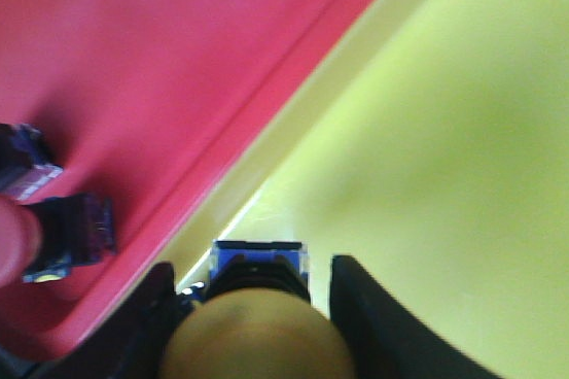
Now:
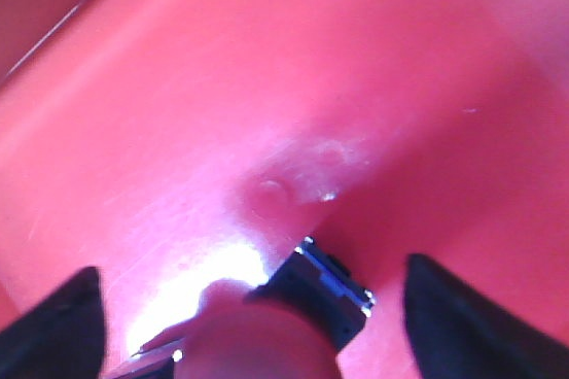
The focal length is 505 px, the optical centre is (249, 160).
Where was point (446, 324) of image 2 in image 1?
on the gripper
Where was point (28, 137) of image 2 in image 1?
out of view
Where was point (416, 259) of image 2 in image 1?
on the gripper
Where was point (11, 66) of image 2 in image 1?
out of view
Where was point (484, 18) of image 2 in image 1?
out of view
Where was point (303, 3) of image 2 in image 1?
out of view
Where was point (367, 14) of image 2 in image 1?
out of view
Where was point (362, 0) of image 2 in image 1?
out of view
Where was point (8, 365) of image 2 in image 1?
on the gripper
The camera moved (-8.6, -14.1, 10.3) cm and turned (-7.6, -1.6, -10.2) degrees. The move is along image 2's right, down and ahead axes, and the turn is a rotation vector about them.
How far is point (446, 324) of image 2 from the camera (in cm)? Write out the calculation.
Match in image 1: it moves with the camera, so can't triangulate
Depth ≈ 9.2 cm
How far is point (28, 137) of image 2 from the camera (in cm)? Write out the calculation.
Match in image 1: out of view, so can't triangulate
Depth ≈ 20.9 cm
